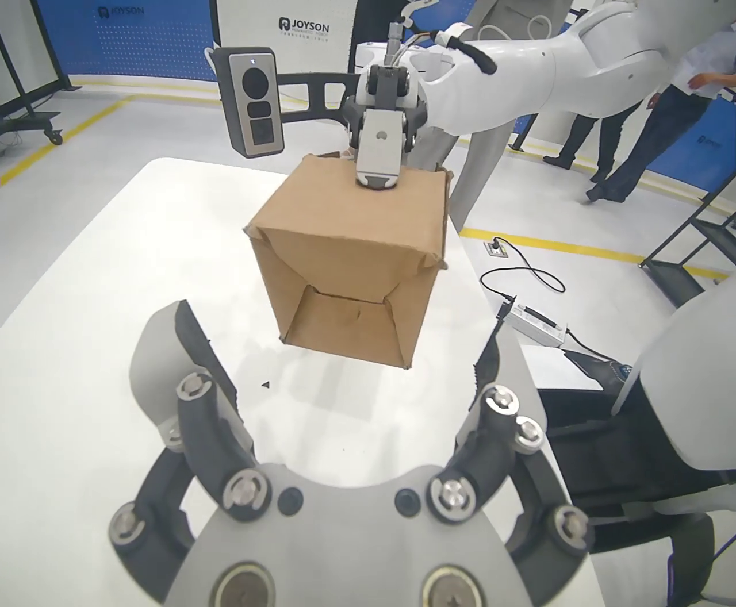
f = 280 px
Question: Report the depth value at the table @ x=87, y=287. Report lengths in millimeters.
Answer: ~306 millimeters

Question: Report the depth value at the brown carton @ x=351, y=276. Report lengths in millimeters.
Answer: ~127 millimeters

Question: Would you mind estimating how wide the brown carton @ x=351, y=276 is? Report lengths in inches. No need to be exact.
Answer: ~3 inches

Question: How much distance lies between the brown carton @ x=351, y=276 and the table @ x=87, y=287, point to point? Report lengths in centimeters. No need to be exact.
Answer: ~36 centimeters

